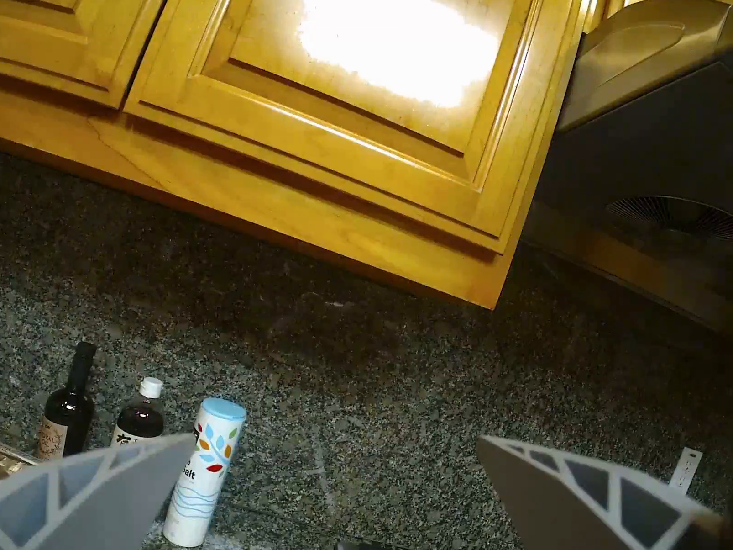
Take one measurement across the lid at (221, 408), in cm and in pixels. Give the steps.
Physical size ≈ 6.5 cm
Endpoints: (202, 402), (245, 416)
Apparent size = √((245 - 202)² + (416 - 402)²) = 45 px
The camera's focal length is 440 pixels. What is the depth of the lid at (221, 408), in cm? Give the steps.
Depth = focal length × physical size / apparent size = 440 × 6.5 / 45 = 63.6 cm
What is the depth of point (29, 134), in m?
0.404
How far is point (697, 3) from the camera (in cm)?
30.1
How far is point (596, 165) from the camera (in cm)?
51.2
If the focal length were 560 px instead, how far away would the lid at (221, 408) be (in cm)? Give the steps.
Depth = focal length × physical size / apparent size = 560 × 6.5 / 45 = 80.9 cm
